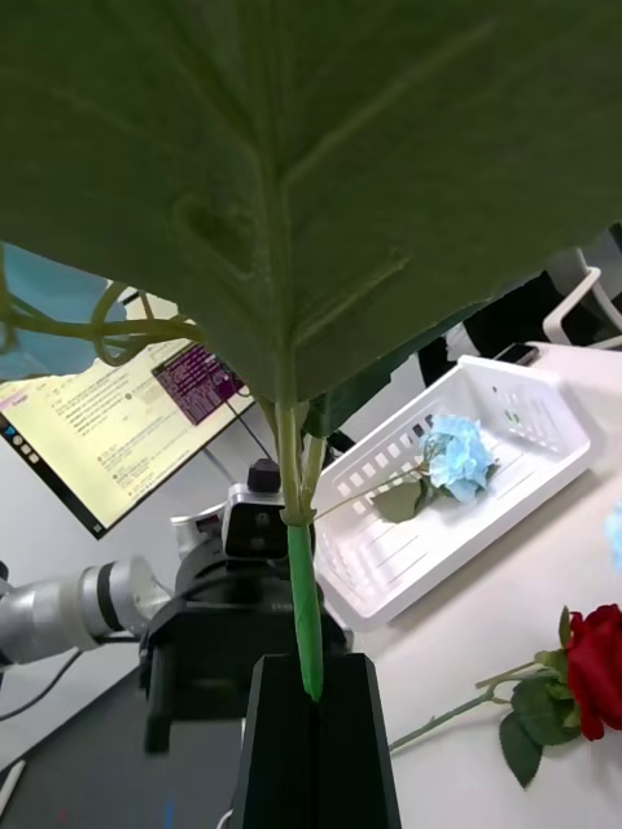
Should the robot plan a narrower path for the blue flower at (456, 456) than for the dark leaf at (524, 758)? no
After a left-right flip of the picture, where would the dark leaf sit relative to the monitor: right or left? left
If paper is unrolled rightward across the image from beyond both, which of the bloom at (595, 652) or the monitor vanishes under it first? the monitor
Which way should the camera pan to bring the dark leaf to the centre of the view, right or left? right
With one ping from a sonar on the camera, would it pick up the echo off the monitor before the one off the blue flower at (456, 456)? no
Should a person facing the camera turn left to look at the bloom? yes
